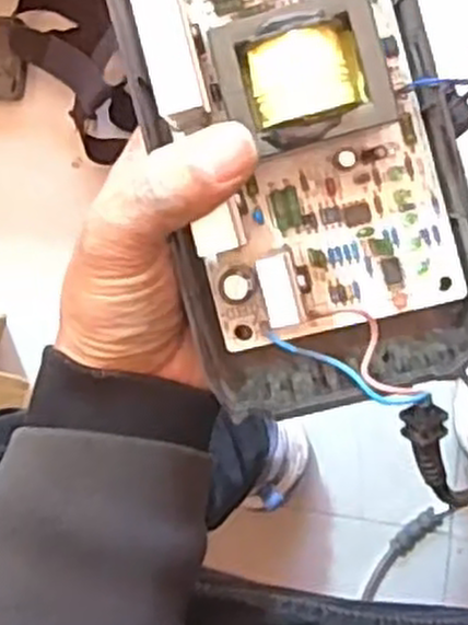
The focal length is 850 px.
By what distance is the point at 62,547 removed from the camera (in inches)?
12.02

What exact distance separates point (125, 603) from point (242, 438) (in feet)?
1.210

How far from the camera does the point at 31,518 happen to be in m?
0.308

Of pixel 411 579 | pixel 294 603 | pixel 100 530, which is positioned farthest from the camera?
pixel 411 579

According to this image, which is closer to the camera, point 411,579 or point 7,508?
point 7,508

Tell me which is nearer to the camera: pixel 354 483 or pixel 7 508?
pixel 7 508

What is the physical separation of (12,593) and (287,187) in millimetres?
176

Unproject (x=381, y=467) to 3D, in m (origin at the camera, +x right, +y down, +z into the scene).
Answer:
(0.138, 0.145, 0.835)

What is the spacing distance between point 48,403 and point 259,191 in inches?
4.45

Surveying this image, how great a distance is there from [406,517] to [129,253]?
0.612 meters

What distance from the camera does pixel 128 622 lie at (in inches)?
12.11

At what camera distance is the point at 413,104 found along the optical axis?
308mm

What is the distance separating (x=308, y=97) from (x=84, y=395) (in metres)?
0.134

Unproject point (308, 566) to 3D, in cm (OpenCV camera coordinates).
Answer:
(6.8, 23.4, 82.7)

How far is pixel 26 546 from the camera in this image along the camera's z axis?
307 mm

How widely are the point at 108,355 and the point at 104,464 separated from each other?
1.60 inches

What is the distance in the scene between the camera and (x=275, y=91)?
0.283 meters

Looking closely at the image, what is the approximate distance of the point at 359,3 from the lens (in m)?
0.276

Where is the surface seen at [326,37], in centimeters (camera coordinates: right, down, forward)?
(3.1, -9.0, 27.5)

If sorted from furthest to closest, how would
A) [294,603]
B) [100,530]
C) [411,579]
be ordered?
[411,579], [294,603], [100,530]

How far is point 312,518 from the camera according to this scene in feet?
2.739

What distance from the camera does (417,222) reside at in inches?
12.40
